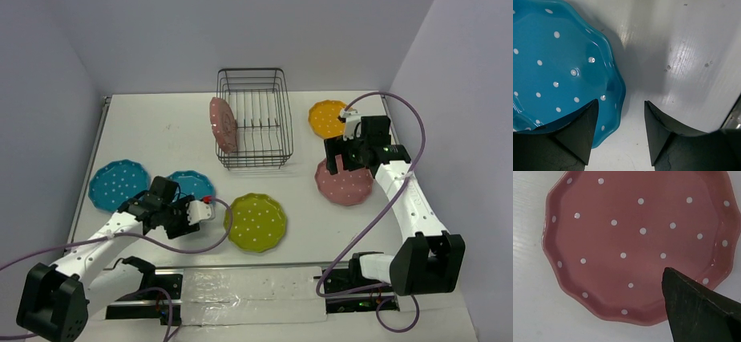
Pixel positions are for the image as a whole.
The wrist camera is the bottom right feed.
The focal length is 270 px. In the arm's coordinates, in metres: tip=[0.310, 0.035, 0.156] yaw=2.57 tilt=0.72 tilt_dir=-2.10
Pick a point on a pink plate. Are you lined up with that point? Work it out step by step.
Pink plate: at (642, 223)
Where the gripper would land if it went straight down: (594, 236)
Gap right in the image ≈ 0.050 m
Gap up in the image ≈ 0.013 m
Image right, in the arm's axes = (cos(yaw), sin(yaw)) = (cos(2.57), sin(2.57)) = (-0.841, 0.541)
Image up, in the arm's axes = (-sin(yaw), cos(yaw)) = (-0.541, -0.841)
Move = gap right * image right + gap up * image up = 0.050 * (-0.841, 0.541) + 0.013 * (-0.541, -0.841) = (-0.049, 0.016) m
Target = tip + move = (0.310, 0.035) + (-0.049, 0.016) = (0.261, 0.051) m
Length of the move = sqrt((-0.049)^2 + 0.016^2) = 0.052 m
Lined up (within 0.02 m)? 0.052 >= 0.02, so no
